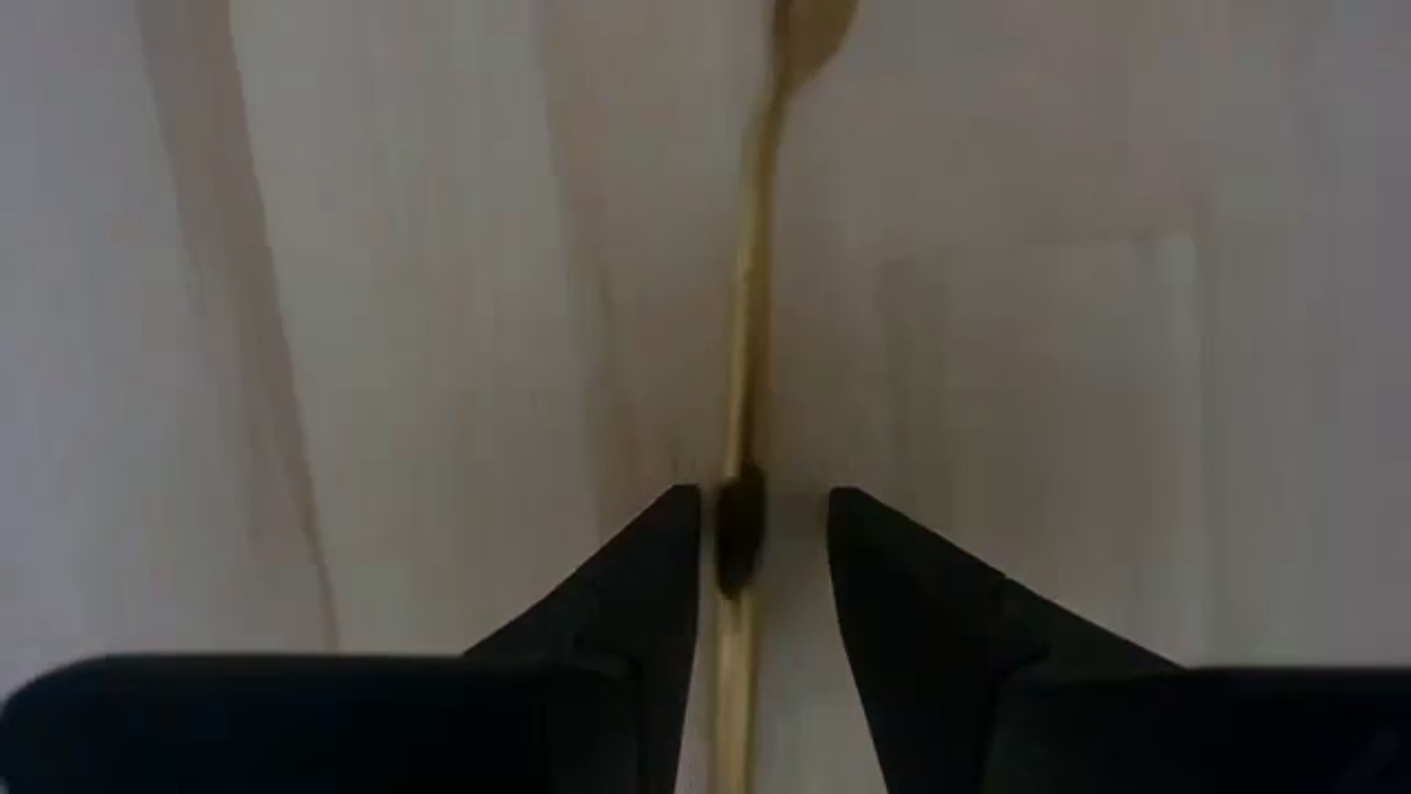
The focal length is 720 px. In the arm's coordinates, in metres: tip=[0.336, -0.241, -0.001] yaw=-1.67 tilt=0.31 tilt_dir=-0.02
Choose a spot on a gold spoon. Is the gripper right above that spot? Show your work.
Gold spoon: at (737, 561)
Spot straight below the gripper: (774, 520)
Error right in the image ≈ -0.006 m
Error up in the image ≈ -0.007 m
Image right, in the arm's axes = (cos(yaw), sin(yaw)) = (cos(-1.67), sin(-1.67)) = (-0.099, -0.995)
Image up, in the arm's axes = (-sin(yaw), cos(yaw)) = (0.995, -0.099)
Move = error right × image right + error up × image up = -0.006 × (-0.099, -0.995) + (-0.007) × (0.995, -0.099) = (-0.006, 0.007) m
Target = tip + move = (0.336, -0.241) + (-0.006, 0.007) = (0.330, -0.234) m
Distance to move = √((-0.006)² + 0.007²) = 0.009 m
Lined up (within 0.02 m)? 0.009 < 0.02, so yes
